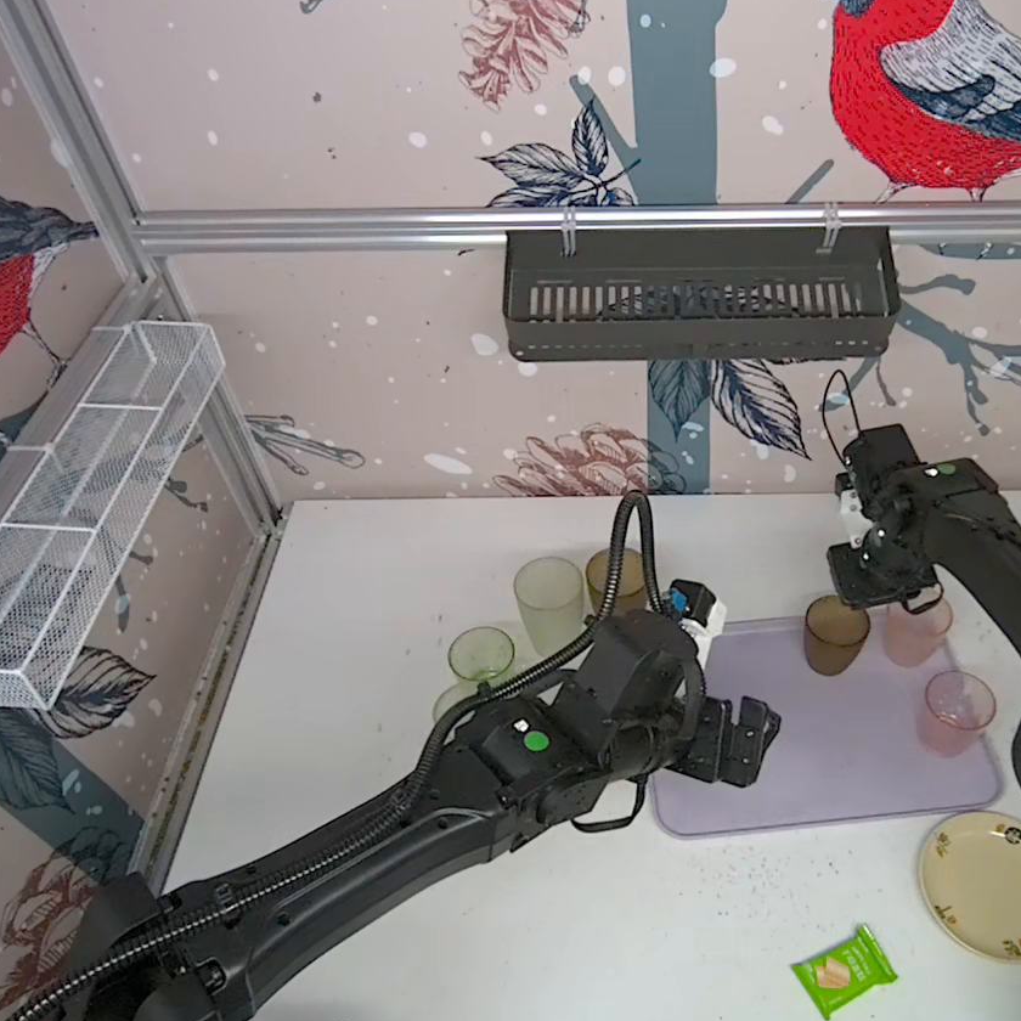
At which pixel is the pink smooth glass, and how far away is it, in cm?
(947, 726), 92.2 cm
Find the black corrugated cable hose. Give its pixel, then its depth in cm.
(590, 633), 58.3 cm
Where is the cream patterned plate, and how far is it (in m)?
(990, 881), 0.873 m
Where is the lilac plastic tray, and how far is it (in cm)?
(850, 748), 98.5 cm
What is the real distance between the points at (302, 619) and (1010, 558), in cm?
83.2
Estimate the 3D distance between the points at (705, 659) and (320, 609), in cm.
62.7
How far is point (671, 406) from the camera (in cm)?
115.8
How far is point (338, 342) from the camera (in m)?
1.082
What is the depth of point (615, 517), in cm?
58.7
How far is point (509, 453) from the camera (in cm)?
121.1
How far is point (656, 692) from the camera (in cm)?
58.2
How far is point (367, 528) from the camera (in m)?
1.218
